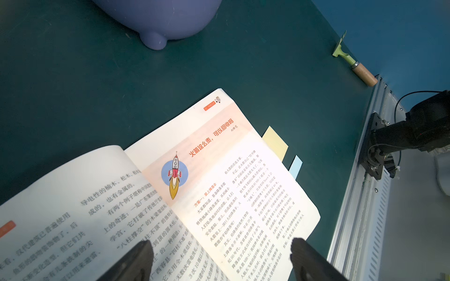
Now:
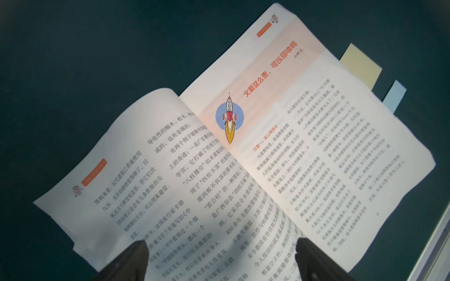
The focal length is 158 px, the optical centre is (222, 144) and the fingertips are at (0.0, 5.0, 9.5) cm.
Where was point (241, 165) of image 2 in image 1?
[181, 222]
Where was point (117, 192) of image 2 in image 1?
[21, 263]
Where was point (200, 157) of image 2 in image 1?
[140, 218]
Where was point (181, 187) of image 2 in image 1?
[114, 253]
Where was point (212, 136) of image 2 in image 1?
[155, 194]
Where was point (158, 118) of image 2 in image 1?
[98, 177]
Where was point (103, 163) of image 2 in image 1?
[9, 227]
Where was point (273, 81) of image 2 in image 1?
[214, 147]
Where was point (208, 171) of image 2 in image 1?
[147, 233]
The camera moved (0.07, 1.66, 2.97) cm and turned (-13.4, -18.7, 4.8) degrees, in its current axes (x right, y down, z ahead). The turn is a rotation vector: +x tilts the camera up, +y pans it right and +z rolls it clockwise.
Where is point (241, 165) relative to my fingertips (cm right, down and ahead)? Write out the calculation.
Same point in image 1: (181, 222)
Lens distortion: small, but non-square pixels can throw off triangulation
Estimated depth: about 16.0 cm
Right of the camera: about 1.8 cm
Down from the camera: about 2.0 cm
From the fingertips = (right, down, depth) - fingertips = (1.8, 2.0, 16.0) - (0.0, 5.0, 9.5) = (1.8, -3.0, 6.5) cm
Would the fingertips close on that exact spot? no
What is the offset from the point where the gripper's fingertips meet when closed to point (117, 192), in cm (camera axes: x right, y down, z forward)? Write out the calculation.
Same point in image 1: (21, 263)
Lens distortion: small, but non-square pixels can throw off triangulation
Estimated depth: about 14.4 cm
Right of the camera: about -9.7 cm
Down from the camera: about 4.1 cm
From the fingertips = (right, down, depth) - fingertips = (-9.7, 4.1, 14.4) - (0.0, 5.0, 9.5) = (-9.7, -0.9, 4.9) cm
Would the fingertips close on that exact spot? no
